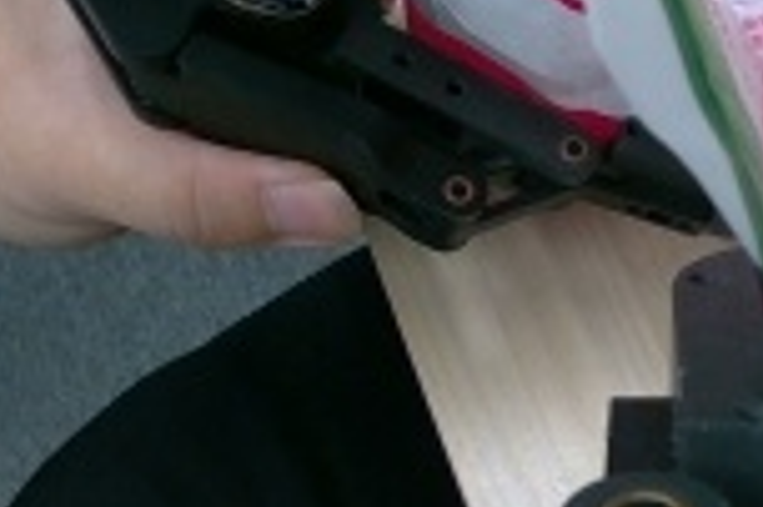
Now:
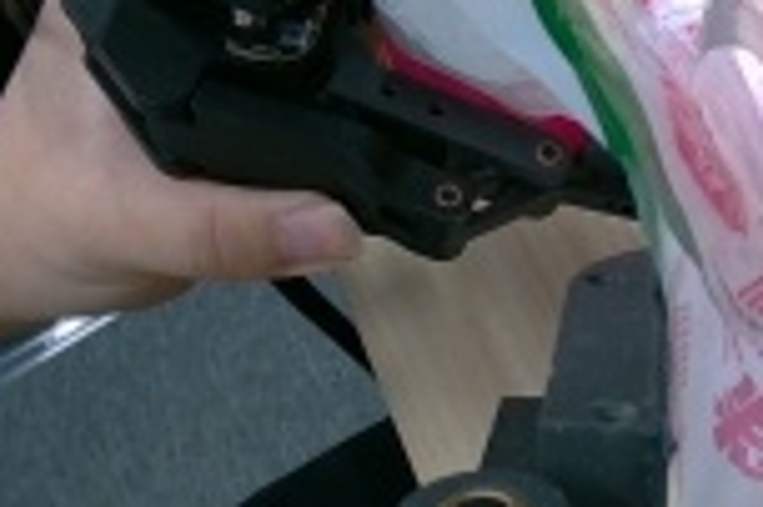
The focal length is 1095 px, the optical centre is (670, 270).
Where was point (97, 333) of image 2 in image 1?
hidden
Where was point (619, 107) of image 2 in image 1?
moved
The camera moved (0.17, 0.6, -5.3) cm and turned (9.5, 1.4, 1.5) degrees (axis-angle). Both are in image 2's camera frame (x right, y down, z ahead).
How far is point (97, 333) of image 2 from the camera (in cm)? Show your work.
Match in image 1: hidden, so can't triangulate
Estimated depth ≈ 127.1 cm
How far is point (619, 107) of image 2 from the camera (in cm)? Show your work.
Match in image 1: it moved, so can't triangulate
Estimated depth ≈ 12.6 cm
